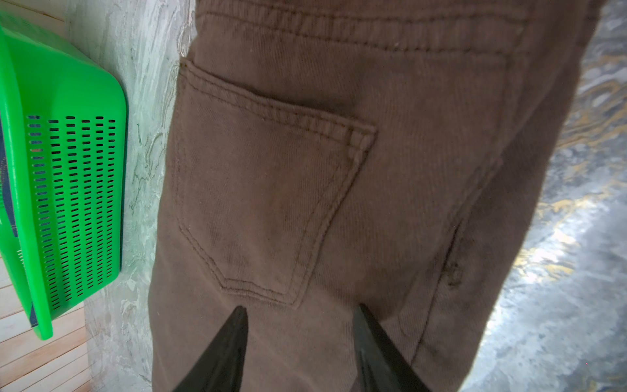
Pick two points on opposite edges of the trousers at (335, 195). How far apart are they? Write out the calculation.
Actual size: about 21.4 cm
Edge pixels: (161, 195), (538, 195)
Size in the image = 538 - 161 = 377 px
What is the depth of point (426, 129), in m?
0.072
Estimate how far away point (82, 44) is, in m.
0.293
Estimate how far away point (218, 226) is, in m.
0.142
